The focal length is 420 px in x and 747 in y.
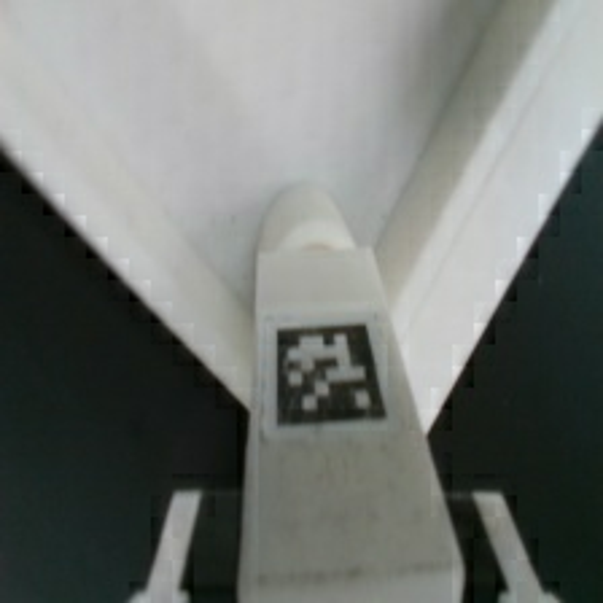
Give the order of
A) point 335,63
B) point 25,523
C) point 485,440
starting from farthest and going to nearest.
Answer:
1. point 485,440
2. point 25,523
3. point 335,63

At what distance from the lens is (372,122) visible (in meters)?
0.144

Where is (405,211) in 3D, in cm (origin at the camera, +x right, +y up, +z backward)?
(3.4, 1.6, -14.5)

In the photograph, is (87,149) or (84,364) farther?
(84,364)

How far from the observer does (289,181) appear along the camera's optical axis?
0.476ft

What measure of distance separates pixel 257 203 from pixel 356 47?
0.143 ft

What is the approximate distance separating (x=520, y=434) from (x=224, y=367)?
0.434 ft

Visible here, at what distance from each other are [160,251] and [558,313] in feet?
0.506

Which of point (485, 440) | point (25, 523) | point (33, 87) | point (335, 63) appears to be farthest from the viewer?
point (485, 440)

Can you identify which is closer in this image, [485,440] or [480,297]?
[480,297]

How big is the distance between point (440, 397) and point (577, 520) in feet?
0.371

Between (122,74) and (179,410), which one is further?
(179,410)

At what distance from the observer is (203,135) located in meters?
0.137

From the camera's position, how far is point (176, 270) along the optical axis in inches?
5.03

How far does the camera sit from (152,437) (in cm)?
16.0

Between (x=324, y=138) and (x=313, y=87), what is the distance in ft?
0.034

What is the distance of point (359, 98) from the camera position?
0.466 feet

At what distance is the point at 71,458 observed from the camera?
0.512ft

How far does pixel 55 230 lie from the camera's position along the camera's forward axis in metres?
0.137

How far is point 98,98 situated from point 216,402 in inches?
2.81

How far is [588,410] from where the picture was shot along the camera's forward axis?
0.617 ft

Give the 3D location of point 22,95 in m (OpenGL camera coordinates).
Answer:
(-0.074, 0.029, -0.111)

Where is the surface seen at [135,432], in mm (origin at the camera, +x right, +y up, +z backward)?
(-63, -28, -158)
